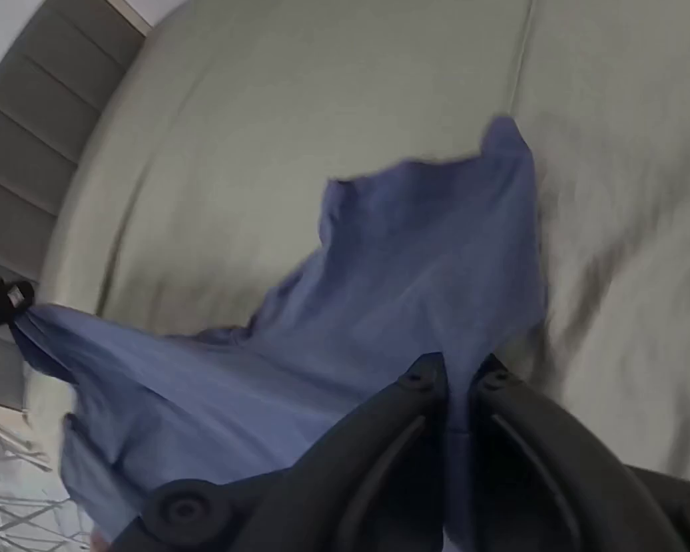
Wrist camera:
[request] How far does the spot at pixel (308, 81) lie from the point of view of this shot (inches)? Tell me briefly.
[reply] I'd say 14.4 in.
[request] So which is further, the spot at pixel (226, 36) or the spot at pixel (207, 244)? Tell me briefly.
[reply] The spot at pixel (226, 36).
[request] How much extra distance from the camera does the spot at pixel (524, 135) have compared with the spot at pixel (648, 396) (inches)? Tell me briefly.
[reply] The gap is 2.8 in.
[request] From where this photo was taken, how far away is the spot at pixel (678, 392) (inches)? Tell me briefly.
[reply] The spot at pixel (678, 392) sits about 5.5 in away.
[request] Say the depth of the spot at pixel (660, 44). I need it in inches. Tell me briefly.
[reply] It's roughly 6.7 in from the lens.
